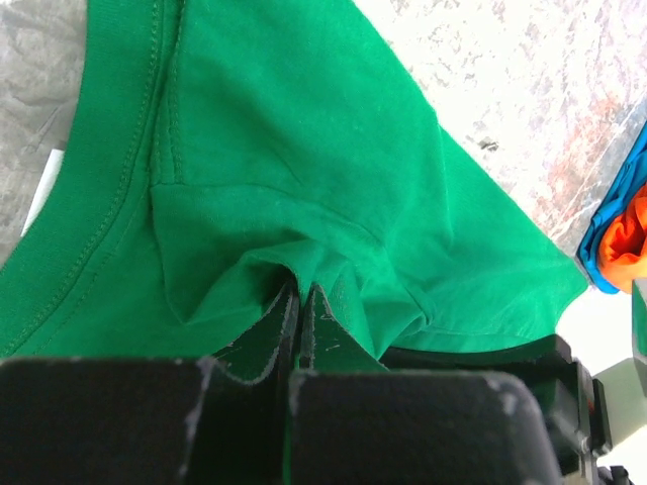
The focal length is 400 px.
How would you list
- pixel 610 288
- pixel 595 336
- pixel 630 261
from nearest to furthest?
1. pixel 630 261
2. pixel 610 288
3. pixel 595 336

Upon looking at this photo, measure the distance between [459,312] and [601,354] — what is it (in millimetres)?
562

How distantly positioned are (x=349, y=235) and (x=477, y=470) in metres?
0.17

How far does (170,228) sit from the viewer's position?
0.485 feet

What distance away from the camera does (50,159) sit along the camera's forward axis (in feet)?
0.40

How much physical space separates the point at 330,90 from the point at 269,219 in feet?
0.20

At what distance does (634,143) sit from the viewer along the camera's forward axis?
0.47 metres

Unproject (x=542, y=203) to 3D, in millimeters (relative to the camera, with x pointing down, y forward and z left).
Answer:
(-39, 368, -206)

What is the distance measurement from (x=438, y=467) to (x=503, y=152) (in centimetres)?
30.1

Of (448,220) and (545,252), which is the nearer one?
(448,220)

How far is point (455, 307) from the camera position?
31.2 centimetres

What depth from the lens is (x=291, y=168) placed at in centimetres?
17.1

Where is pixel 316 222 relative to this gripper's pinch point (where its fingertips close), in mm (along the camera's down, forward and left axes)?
(-28, 39, -3)

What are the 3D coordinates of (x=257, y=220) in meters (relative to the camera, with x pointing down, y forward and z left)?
(-0.010, 0.167, 0.027)

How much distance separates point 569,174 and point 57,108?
417 mm

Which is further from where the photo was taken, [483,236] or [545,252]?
[545,252]

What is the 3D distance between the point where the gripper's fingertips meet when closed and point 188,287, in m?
0.05

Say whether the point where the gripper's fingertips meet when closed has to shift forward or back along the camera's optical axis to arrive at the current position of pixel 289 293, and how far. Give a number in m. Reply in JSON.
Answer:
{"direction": "back", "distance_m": 0.020}

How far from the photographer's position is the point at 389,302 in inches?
9.59

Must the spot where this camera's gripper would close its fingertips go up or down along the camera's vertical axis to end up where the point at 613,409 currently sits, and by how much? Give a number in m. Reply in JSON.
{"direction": "down", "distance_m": 0.054}

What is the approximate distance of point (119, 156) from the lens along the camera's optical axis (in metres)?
0.13

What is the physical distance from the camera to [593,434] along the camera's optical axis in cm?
16.1

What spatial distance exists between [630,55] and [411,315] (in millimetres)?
338

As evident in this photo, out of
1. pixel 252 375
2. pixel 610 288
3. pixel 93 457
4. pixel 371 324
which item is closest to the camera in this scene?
pixel 93 457

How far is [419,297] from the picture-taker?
0.868 feet

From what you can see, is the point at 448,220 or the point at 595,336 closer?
the point at 448,220

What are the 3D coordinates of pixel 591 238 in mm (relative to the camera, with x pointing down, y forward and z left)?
(-8, 483, -333)
